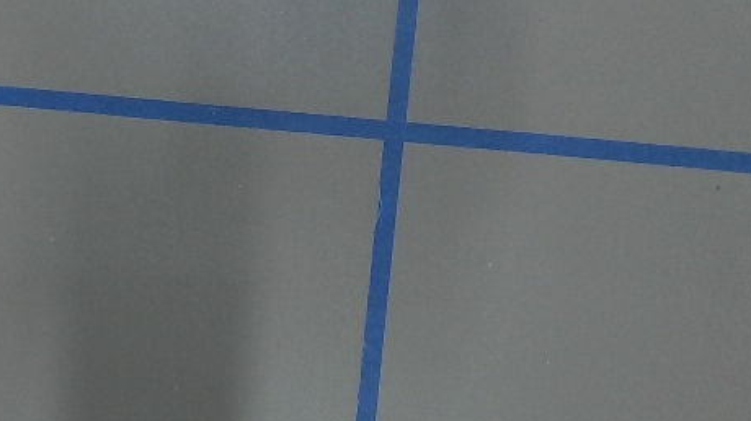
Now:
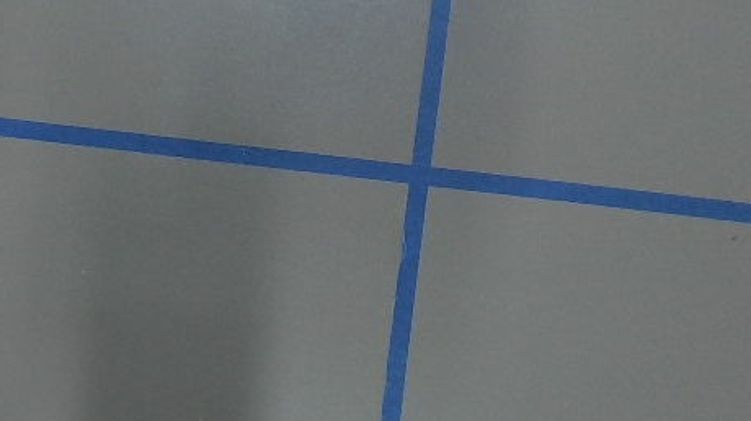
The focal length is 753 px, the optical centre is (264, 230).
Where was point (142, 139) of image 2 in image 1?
[110, 101]
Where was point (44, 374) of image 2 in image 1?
[17, 344]
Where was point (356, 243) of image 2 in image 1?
[331, 203]
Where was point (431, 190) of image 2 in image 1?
[407, 146]
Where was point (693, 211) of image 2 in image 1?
[676, 161]
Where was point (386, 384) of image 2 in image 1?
[364, 345]
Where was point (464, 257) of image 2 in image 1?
[442, 213]
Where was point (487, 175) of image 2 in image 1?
[464, 129]
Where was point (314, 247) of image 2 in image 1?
[288, 207]
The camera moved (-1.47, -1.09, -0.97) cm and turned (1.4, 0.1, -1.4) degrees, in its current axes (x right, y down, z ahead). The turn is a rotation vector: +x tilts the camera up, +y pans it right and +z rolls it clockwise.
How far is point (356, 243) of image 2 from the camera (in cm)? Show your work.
Match in image 1: (331, 203)
Lens distortion: small
Without the rotation = (331, 203) rotated by (-1.4, -0.1, 1.4) degrees = (330, 223)
Parallax in x = 330 - 356 = -26 px
Pixels from centre = 330 - 264 = 66 px
Depth = (focal length · move right - pixels from centre · move ahead) / parallax = (753 · (-1.47) - 66 · (-0.97)) / (-26) = (-1106.91 - (-64.02)) / (-26) = -1042.89 / (-26) = 40.1 cm
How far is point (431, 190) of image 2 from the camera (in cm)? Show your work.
Match in image 1: (407, 146)
Lens distortion: small
Without the rotation = (407, 146) rotated by (-1.4, -0.1, 1.4) degrees = (407, 168)
Parallax in x = 407 - 431 = -24 px
Pixels from centre = 407 - 264 = 143 px
Depth = (focal length · move right - pixels from centre · move ahead) / parallax = (753 · (-1.47) - 143 · (-0.97)) / (-24) = (-1106.91 - (-138.71)) / (-24) = -968.2 / (-24) = 40.3 cm
